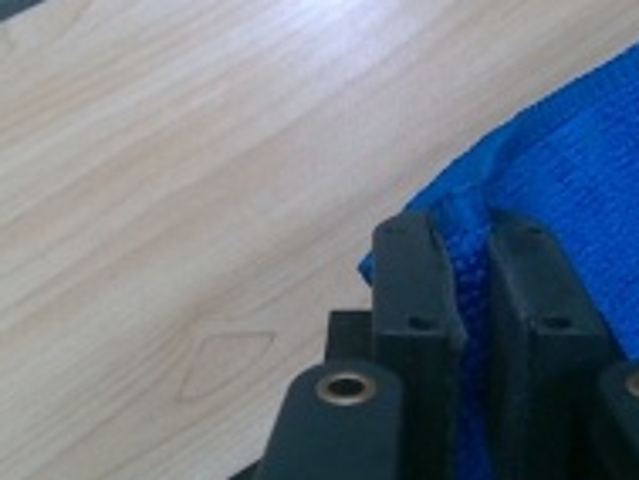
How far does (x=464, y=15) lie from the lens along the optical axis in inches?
11.02

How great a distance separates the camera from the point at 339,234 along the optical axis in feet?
0.746

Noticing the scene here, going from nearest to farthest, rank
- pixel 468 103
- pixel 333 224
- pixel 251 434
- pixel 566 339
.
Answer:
pixel 566 339 → pixel 251 434 → pixel 333 224 → pixel 468 103

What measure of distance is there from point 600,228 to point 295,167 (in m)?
0.145

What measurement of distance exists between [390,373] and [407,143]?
0.180 meters

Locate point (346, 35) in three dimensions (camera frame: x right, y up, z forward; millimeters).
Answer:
(11, 78, 279)

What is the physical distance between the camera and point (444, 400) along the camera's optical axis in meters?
0.076

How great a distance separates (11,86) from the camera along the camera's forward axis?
0.281 meters

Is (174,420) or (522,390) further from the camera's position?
(174,420)

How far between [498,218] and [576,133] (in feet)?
0.090

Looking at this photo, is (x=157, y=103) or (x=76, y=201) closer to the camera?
(x=76, y=201)

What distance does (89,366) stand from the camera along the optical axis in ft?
0.692

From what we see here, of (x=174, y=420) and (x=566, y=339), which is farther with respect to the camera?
(x=174, y=420)

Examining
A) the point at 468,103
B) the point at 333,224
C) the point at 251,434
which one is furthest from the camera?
the point at 468,103

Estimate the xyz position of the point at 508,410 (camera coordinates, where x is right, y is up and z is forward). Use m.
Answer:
(0.021, -0.019, 0.080)

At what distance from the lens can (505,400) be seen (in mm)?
83

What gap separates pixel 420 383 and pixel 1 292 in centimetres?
18.5

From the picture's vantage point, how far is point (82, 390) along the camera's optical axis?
207mm

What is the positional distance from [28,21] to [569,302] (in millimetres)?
282

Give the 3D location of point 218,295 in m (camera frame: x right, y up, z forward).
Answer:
(-0.029, -0.016, 0.220)

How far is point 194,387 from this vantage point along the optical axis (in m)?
0.204

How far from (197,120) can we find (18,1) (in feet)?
3.812

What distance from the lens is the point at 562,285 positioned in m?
0.081
